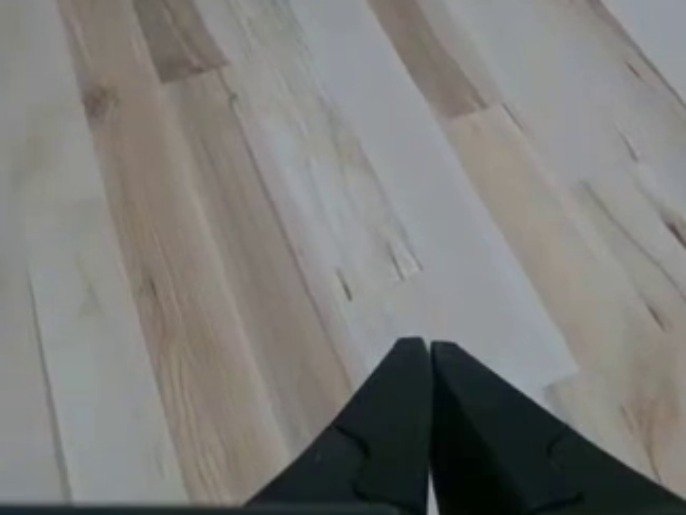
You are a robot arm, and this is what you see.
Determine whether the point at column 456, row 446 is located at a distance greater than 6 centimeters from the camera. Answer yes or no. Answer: yes
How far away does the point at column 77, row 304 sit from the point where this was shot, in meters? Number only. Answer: 0.323
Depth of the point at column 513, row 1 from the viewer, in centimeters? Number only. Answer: 40.9
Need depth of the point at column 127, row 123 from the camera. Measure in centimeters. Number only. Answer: 37.3
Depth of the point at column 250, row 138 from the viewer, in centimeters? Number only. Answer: 36.6
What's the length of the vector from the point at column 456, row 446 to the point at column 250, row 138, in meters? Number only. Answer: 0.305
